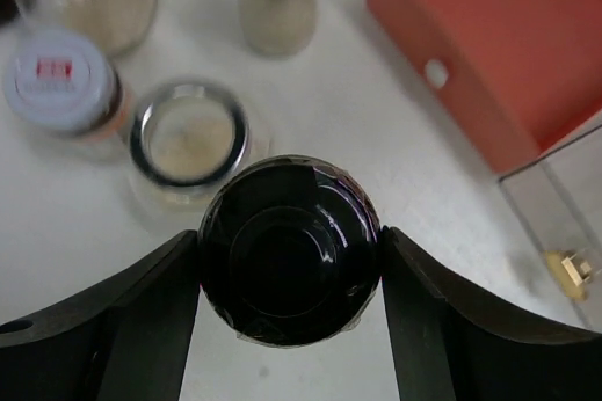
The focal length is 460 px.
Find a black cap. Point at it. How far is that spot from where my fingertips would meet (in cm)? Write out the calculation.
Where the fingertips would meet: pixel (292, 238), depth ≈ 14.9 cm
Black cap: pixel (289, 233), depth ≈ 13.2 cm
Forward = object depth − fingertip depth = 13.2 − 14.9 = -1.7 cm
Right of the fingertips ≈ 0.0 cm
Down from the fingertips ≈ -0.4 cm
Distance = √(forward² + right² + down²) = √((-1.7)² + 0.0² + (-0.4)²) = 1.7 cm
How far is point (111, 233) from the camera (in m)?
0.341
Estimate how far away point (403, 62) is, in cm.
37.9
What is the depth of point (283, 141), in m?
0.361
